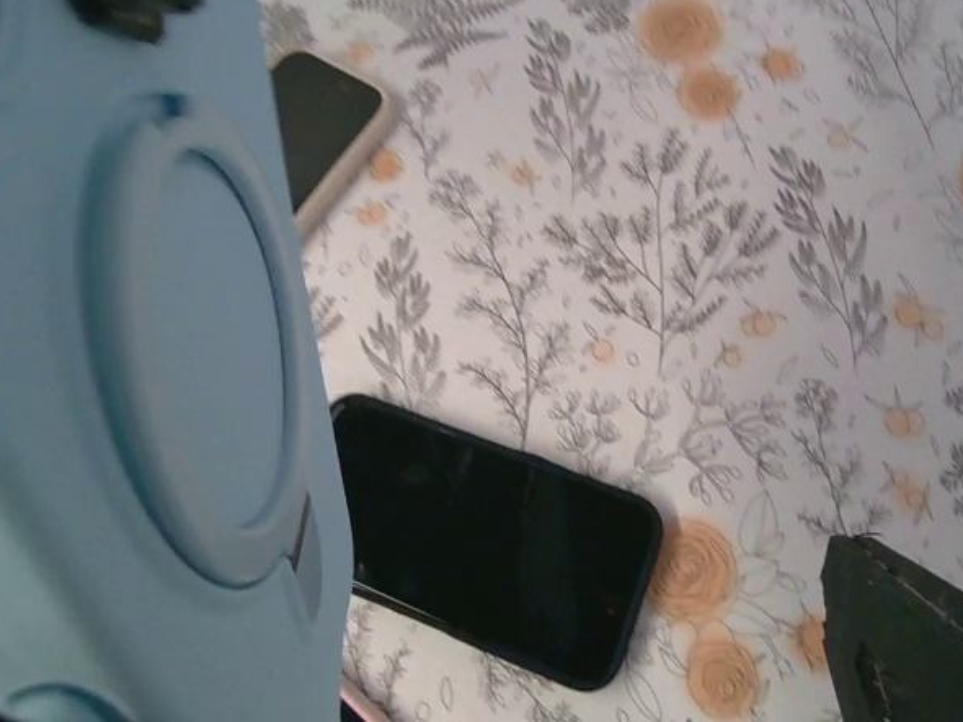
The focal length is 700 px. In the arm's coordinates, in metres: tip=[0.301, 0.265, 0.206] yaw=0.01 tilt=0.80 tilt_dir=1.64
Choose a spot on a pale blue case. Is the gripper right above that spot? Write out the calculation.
Pale blue case: pixel (90, 440)
Where the gripper would land: (593, 594)
Gap right in the picture ≈ -0.032 m
Gap up in the picture ≈ 0.008 m
Picture right, in the arm's axes = (cos(yaw), sin(yaw)) = (cos(0.01), sin(0.01)) = (1.000, 0.010)
Picture up, in the arm's axes = (-sin(yaw), cos(yaw)) = (-0.010, 1.000)
Move = gap right × picture right + gap up × picture up = -0.032 × (1.000, 0.010) + 0.008 × (-0.010, 1.000) = (-0.032, 0.008) m
New position = tip + move = (0.301, 0.265) + (-0.032, 0.008) = (0.269, 0.273) m
Length of the move = √((-0.032)² + 0.008²) = 0.033 m
Lined up (within 0.02 m)? 0.033 ≥ 0.02, so no
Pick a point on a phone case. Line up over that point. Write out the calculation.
Phone case: pixel (325, 195)
Where the gripper would land: (593, 594)
Gap right in the picture ≈ -0.127 m
Gap up in the picture ≈ 0.182 m
Picture right, in the arm's axes = (cos(yaw), sin(yaw)) = (cos(0.01), sin(0.01)) = (1.000, 0.010)
Picture up, in the arm's axes = (-sin(yaw), cos(yaw)) = (-0.010, 1.000)
Move = gap right × picture right + gap up × picture up = -0.127 × (1.000, 0.010) + 0.182 × (-0.010, 1.000) = (-0.129, 0.181) m
New position = tip + move = (0.301, 0.265) + (-0.129, 0.181) = (0.172, 0.446) m
Length of the move = √((-0.129)² + 0.181²) = 0.222 m
Lined up before the move (within 0.02 m)? 0.222 ≥ 0.02, so no
